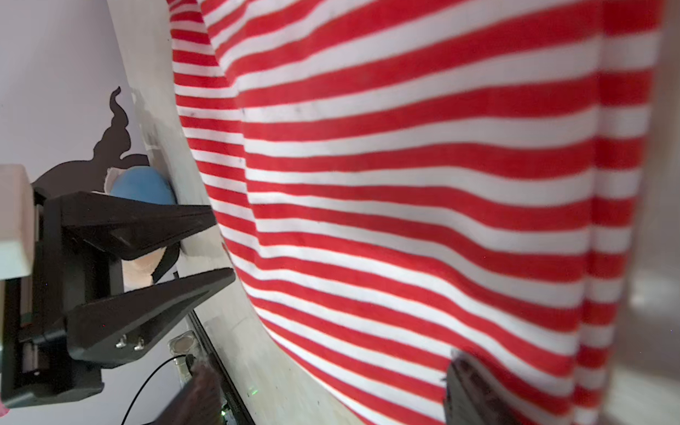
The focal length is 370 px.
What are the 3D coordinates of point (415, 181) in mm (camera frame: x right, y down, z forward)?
(18, -7, 89)

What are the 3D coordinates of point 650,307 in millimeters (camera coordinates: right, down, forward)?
(54, 15, 67)

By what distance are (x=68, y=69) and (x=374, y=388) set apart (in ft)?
2.087

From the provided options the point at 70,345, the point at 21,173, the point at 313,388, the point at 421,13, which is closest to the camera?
the point at 421,13

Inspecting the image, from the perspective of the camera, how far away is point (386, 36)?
0.238 feet

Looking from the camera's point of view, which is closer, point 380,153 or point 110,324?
point 380,153

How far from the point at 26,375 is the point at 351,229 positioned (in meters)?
0.174

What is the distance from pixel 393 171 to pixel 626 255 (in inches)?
1.89

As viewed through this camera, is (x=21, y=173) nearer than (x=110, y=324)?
Yes

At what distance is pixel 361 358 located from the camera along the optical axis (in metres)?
0.129

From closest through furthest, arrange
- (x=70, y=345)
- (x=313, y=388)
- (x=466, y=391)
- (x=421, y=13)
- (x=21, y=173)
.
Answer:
(x=421, y=13)
(x=466, y=391)
(x=21, y=173)
(x=70, y=345)
(x=313, y=388)

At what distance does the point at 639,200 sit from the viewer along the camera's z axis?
6.2 cm

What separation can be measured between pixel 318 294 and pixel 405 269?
4.3 cm

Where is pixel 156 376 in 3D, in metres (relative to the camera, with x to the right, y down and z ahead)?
(-0.368, 0.302, 0.760)

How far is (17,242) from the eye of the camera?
128 millimetres

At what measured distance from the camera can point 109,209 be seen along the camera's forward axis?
21.0 centimetres

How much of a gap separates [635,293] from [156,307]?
0.202 m

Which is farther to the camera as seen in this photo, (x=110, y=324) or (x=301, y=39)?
(x=110, y=324)

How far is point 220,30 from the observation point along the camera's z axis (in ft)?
0.412

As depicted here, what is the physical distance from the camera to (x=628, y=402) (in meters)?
0.076

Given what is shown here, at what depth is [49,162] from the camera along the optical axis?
1.828 feet

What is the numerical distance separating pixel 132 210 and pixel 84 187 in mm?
485

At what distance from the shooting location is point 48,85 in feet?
1.725
